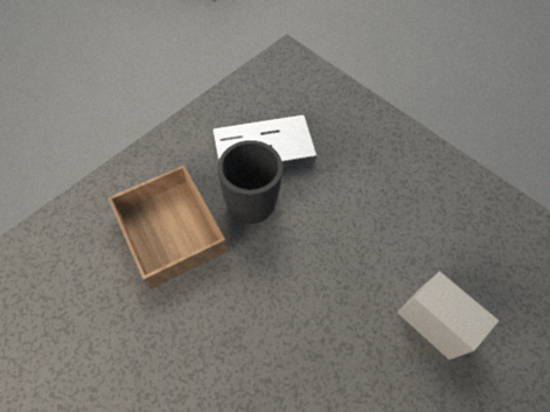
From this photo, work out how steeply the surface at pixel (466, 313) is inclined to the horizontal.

0°

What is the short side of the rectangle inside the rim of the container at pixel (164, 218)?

88 mm

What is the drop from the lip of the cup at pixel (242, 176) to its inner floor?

74 mm

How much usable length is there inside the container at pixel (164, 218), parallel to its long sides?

104 mm

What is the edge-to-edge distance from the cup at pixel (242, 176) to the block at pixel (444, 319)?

172 mm

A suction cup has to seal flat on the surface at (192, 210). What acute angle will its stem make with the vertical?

1°

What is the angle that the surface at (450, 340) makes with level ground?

90°

